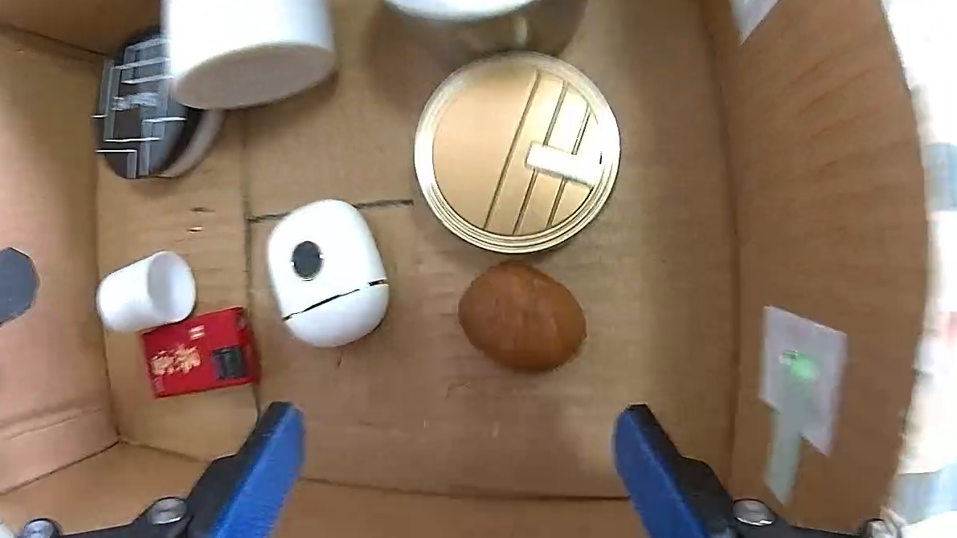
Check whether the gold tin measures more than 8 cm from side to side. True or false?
False.
